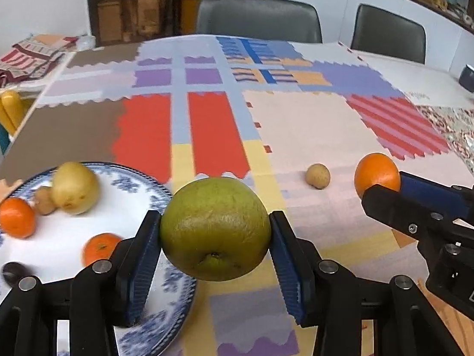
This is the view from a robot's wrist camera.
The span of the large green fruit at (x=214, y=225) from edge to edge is 4.6 cm.
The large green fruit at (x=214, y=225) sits 9.7 cm from the camera.
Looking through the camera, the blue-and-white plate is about 19.1 cm away.
